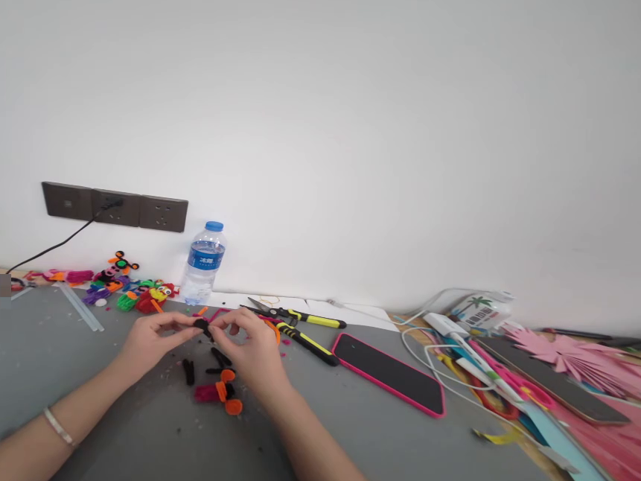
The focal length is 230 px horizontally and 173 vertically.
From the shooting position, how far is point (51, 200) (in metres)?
0.248

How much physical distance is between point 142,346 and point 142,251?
0.802ft

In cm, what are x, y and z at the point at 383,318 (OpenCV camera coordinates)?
(11.8, 22.4, 62.7)

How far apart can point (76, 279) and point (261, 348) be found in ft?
1.311

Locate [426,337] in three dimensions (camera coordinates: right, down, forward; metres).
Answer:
(0.194, 0.266, 0.641)

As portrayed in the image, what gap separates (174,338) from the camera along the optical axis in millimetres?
261

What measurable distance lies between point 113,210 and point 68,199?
0.081m

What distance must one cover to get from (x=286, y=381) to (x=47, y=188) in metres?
0.513

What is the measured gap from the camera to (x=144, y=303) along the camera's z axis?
33.7cm

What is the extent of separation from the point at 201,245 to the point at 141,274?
19.4 centimetres

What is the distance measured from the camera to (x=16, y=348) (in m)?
0.194

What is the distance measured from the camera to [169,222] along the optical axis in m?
0.351

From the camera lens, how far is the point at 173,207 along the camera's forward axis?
342mm

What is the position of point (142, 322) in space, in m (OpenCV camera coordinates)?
(-0.216, 0.145, 0.245)

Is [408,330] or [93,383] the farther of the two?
[408,330]

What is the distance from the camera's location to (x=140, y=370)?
0.229 metres

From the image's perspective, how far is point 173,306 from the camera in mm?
406

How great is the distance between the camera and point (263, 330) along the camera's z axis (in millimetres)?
295

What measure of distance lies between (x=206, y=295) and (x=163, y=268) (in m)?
0.120
